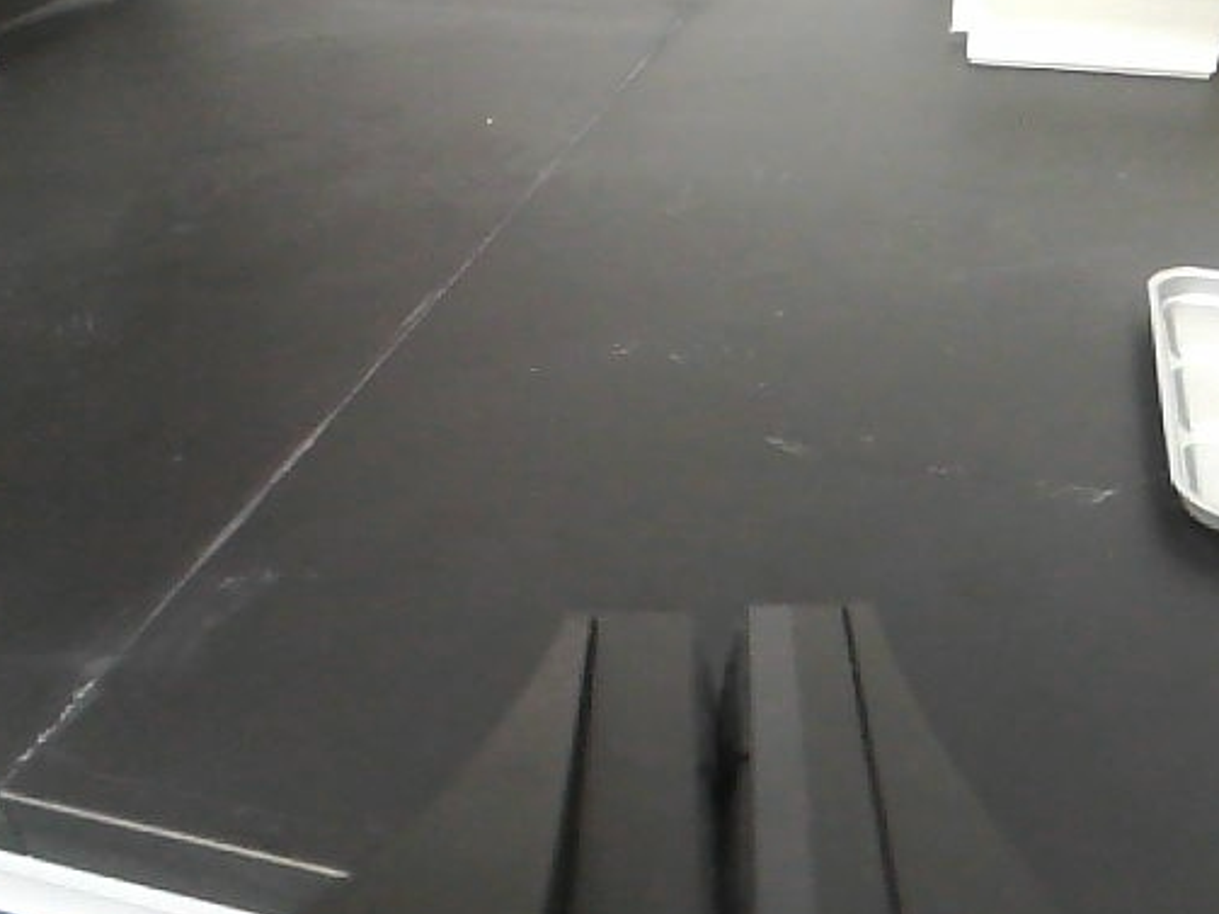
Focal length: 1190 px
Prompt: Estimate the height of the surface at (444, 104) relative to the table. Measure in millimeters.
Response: 0 mm.

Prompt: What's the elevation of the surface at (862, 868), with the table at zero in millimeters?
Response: 163 mm.

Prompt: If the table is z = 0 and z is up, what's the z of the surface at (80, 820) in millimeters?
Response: 0 mm.

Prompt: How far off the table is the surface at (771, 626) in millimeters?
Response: 154 mm.

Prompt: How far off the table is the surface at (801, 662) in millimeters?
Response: 156 mm.

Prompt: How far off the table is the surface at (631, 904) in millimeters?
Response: 161 mm.

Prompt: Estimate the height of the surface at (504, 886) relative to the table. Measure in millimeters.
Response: 167 mm.

